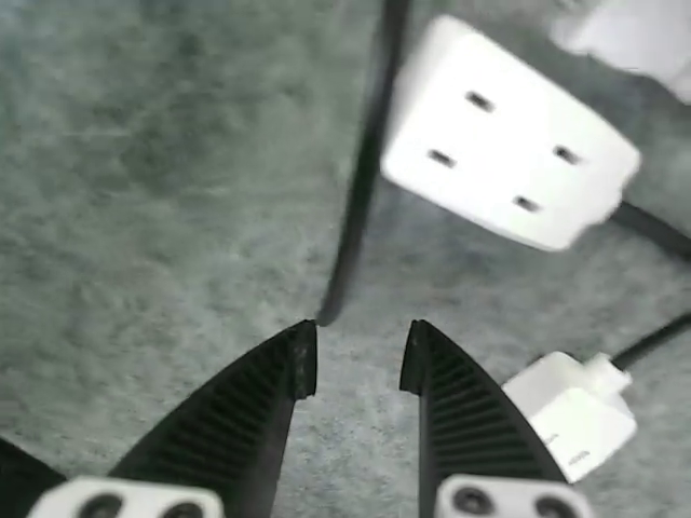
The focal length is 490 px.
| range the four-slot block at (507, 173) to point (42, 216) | 11.8 centimetres |
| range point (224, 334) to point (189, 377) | 2.2 centimetres |
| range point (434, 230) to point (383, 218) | 1.5 centimetres |
